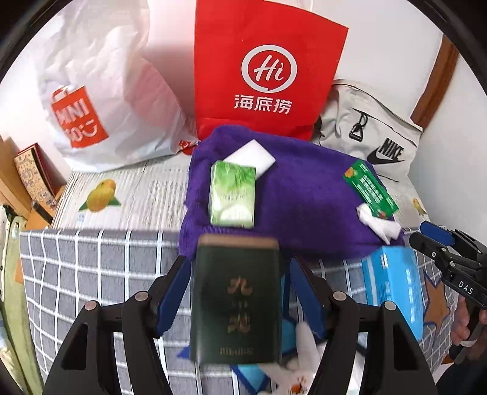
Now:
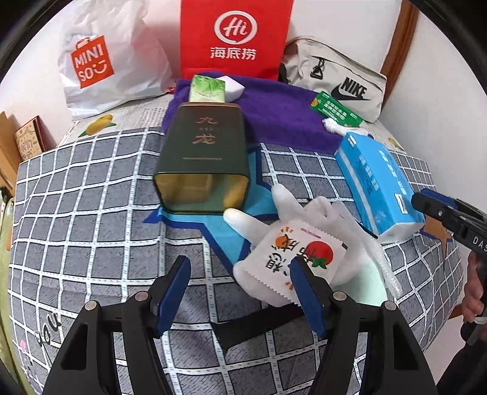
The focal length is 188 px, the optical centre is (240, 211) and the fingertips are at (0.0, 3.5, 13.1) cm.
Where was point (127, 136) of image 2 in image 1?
[138, 246]
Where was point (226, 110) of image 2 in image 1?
[260, 254]
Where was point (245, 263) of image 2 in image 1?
[265, 393]
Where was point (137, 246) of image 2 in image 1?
[174, 376]
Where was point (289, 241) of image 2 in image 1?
[302, 388]
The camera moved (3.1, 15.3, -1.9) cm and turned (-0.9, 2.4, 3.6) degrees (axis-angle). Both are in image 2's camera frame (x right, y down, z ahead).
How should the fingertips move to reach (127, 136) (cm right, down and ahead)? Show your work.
In image 1: (138, 246)
Lens distortion: too large to triangulate
Depth by eye: about 21.4 cm
Right of the camera: about -15.9 cm
Down from the camera: about -10.5 cm
From the fingertips = (right, down, depth) - fingertips = (-15.9, -10.5, 21.4) - (0.0, 3.5, 13.1) = (-15.9, -14.0, 8.3) cm
Between the fingers? no
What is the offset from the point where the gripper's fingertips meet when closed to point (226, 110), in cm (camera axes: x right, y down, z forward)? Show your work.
In image 1: (260, 254)
Lens distortion: too large to triangulate
Depth by eye: about 18.7 cm
Right of the camera: about -1.5 cm
Down from the camera: about -11.3 cm
From the fingertips = (right, down, depth) - fingertips = (-1.5, -11.3, 18.7) - (0.0, 3.5, 13.1) = (-1.5, -14.8, 5.6) cm
Between the fingers? no
